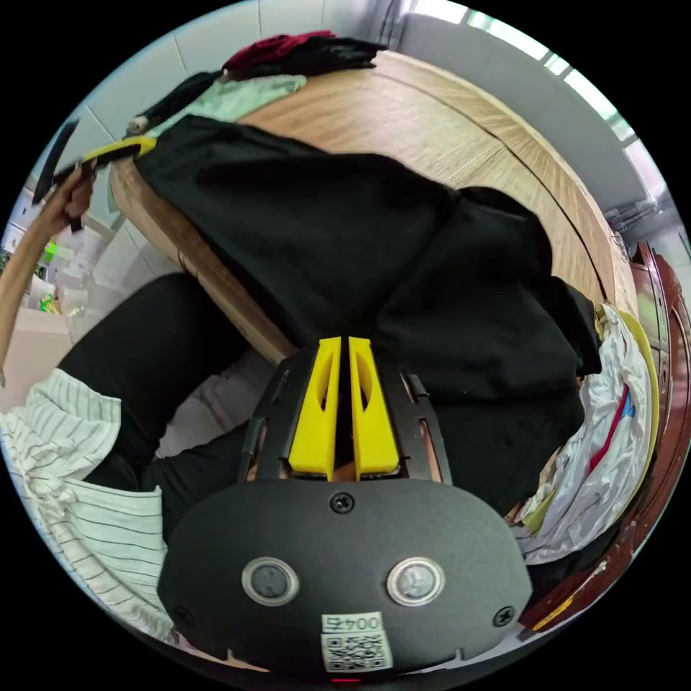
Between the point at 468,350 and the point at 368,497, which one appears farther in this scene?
the point at 468,350

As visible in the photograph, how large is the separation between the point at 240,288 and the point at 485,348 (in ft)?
0.990

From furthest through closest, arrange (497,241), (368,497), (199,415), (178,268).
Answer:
(199,415) > (178,268) > (497,241) > (368,497)

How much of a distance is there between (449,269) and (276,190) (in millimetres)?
241

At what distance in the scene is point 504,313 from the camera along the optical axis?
0.708 feet

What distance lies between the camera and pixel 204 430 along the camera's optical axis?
648 millimetres

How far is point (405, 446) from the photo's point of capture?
0.206 feet

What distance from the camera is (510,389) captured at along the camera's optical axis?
207 mm

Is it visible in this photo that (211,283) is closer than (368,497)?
No

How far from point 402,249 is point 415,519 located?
0.243 metres

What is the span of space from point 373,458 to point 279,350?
0.575ft

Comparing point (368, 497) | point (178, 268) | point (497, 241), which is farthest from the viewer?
point (178, 268)

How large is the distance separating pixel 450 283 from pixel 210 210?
32.3 cm

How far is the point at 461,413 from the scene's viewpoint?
0.199m

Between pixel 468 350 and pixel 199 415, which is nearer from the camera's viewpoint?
pixel 468 350

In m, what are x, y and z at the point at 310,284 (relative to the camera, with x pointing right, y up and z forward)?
(-0.034, 0.069, 0.203)

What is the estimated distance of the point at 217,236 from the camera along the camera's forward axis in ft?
0.643

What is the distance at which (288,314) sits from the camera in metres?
0.199

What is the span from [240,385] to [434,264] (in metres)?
0.729

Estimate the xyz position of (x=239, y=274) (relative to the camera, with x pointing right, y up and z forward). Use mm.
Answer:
(-119, 86, 203)

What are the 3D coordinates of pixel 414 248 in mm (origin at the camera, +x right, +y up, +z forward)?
(86, 121, 214)

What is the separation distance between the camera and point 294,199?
206mm

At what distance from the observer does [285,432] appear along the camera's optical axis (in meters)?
0.068
